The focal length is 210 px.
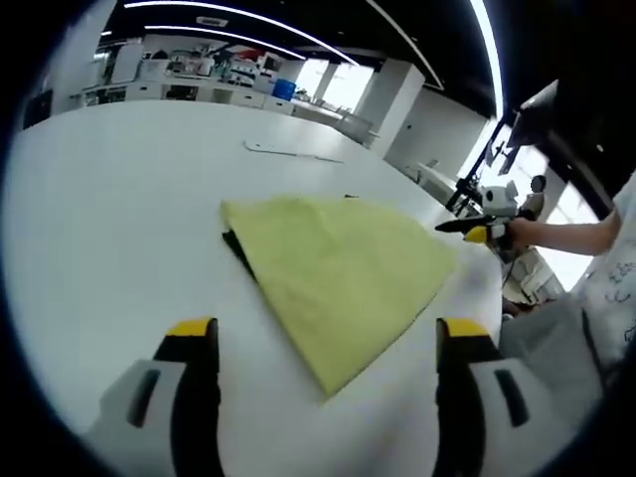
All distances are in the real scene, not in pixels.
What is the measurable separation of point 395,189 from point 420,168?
6.509 ft

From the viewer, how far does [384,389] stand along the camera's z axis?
0.131 metres

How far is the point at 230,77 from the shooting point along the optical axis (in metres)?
3.917

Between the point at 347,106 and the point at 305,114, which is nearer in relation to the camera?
the point at 305,114

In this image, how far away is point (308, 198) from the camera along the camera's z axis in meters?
0.312

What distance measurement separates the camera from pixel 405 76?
10.571ft

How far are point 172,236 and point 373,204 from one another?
0.343m

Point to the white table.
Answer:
[109, 229]

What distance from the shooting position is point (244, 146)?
392 millimetres

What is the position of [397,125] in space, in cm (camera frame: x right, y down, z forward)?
(162.0, -245.6, 412.2)

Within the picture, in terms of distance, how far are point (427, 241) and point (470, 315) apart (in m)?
0.170

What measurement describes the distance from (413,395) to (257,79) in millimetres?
3298

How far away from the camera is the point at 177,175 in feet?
0.747

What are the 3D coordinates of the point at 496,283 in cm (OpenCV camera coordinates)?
(45.9, 13.4, 41.9)

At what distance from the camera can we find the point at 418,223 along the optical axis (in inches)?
17.74

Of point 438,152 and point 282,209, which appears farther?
point 438,152

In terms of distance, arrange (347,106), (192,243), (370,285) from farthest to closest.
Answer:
(347,106) → (370,285) → (192,243)

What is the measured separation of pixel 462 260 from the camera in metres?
0.408
